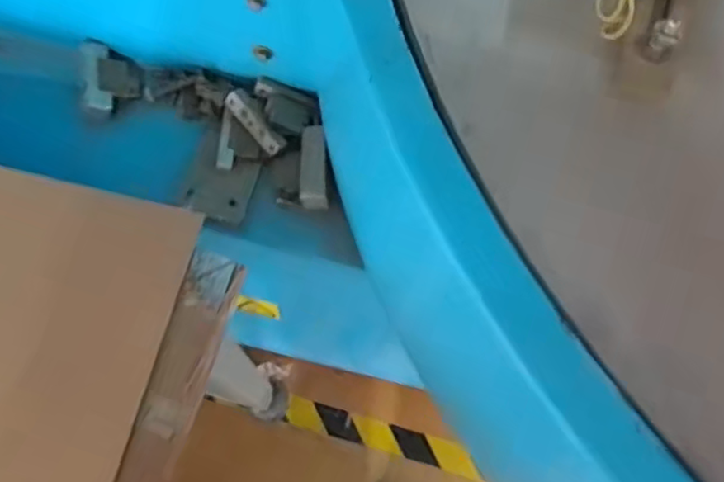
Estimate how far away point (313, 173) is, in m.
0.533
